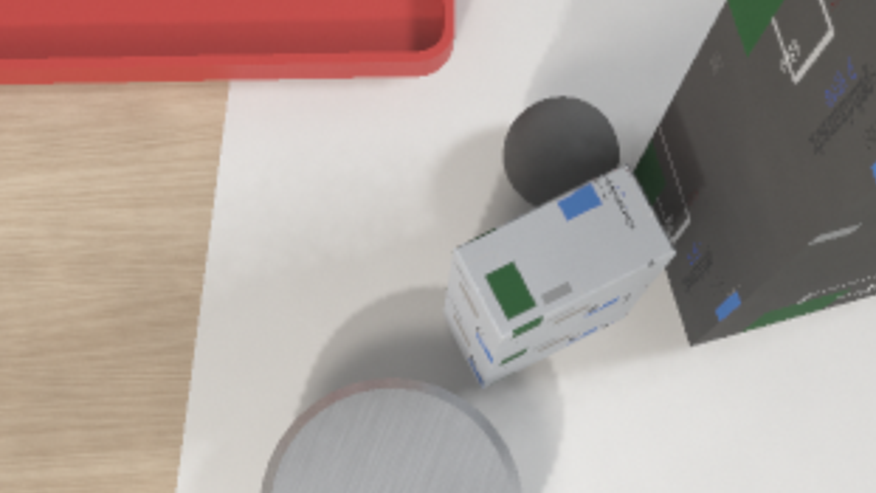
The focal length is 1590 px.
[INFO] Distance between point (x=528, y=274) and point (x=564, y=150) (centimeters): 9
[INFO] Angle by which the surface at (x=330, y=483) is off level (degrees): 0
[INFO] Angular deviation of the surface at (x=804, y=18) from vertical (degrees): 0
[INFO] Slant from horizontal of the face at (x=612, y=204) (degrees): 0
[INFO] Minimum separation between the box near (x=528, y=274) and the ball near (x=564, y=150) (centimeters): 1
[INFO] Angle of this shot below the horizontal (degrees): 77
